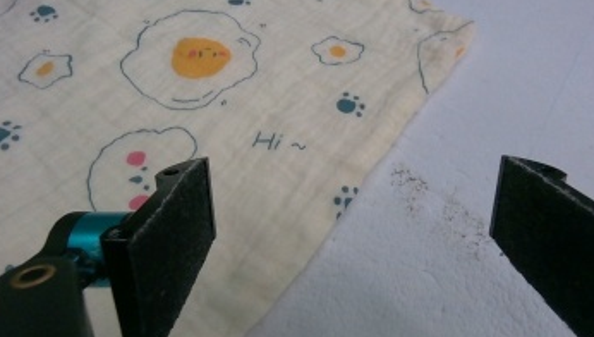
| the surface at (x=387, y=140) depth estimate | 18 centimetres |
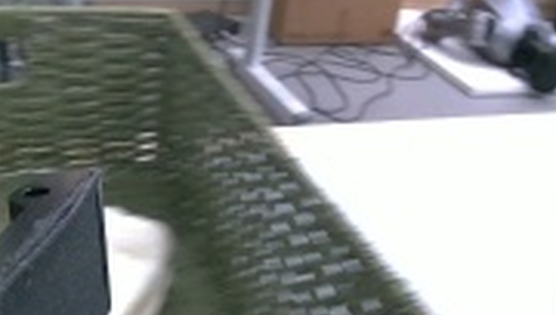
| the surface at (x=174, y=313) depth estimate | 36 centimetres |
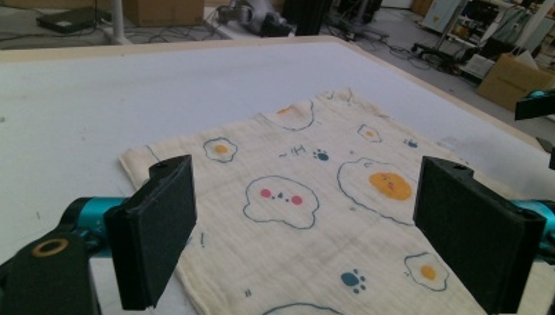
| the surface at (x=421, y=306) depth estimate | 18 centimetres |
